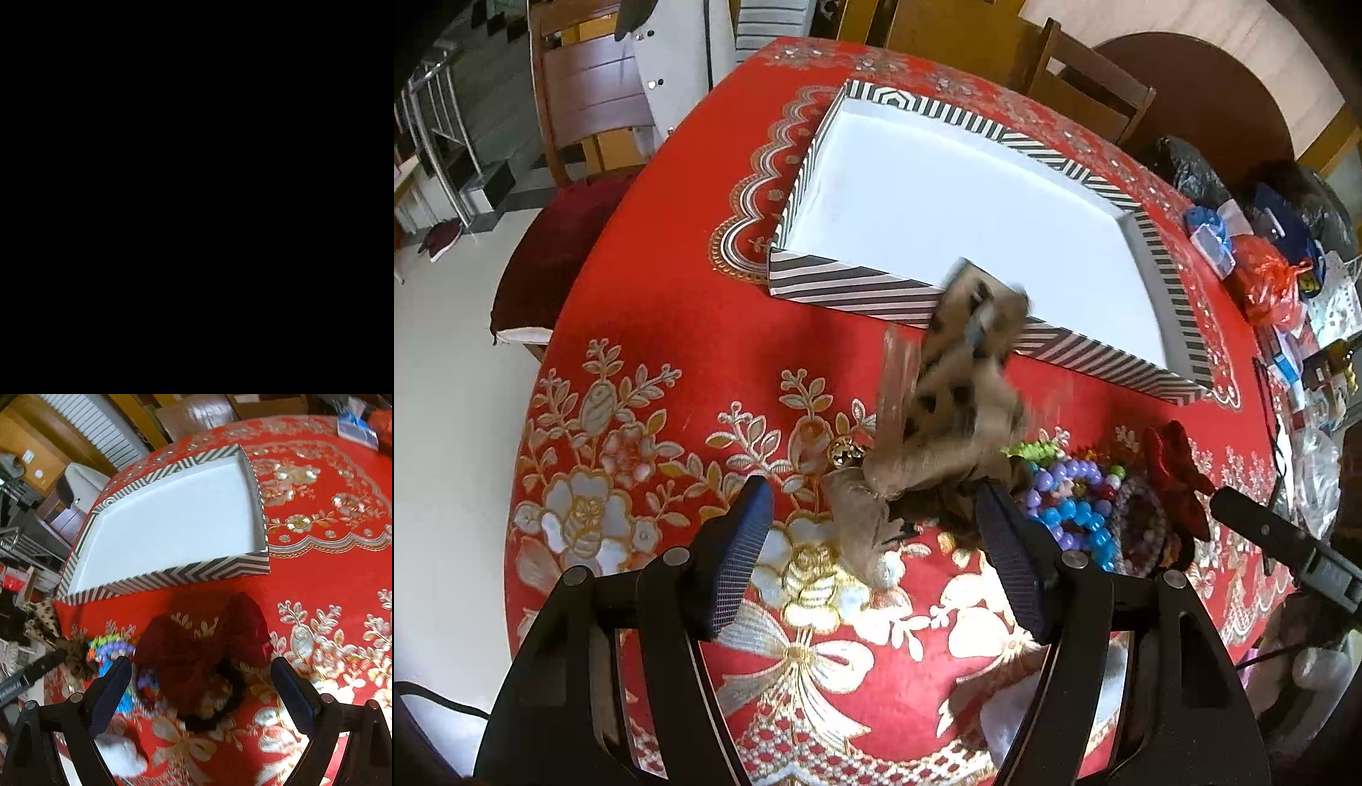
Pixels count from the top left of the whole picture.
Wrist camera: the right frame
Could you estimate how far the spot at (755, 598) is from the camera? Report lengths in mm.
129
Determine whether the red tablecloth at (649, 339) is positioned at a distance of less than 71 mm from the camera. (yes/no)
No.
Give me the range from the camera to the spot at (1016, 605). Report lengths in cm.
7.7
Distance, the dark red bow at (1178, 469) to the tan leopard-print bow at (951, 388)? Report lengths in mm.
207
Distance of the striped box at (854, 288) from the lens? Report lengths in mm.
163
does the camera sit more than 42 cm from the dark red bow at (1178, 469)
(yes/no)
No.
